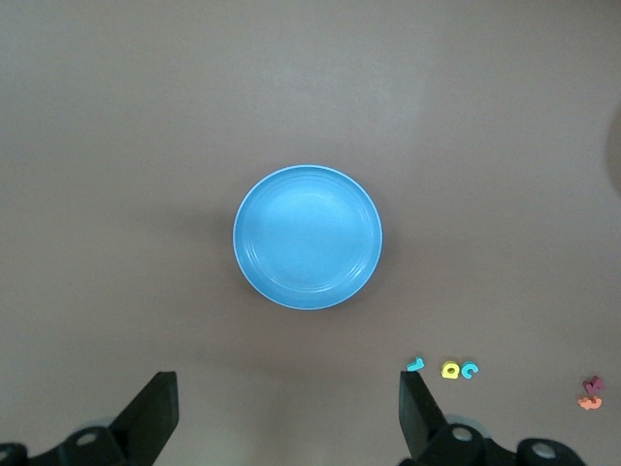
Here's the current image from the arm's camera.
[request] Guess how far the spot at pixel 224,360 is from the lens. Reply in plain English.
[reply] About 56.8 cm.
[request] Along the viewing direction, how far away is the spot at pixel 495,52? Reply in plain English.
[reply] I'd estimate 46.9 cm.
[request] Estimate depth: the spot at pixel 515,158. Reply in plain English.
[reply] Around 49.9 cm.
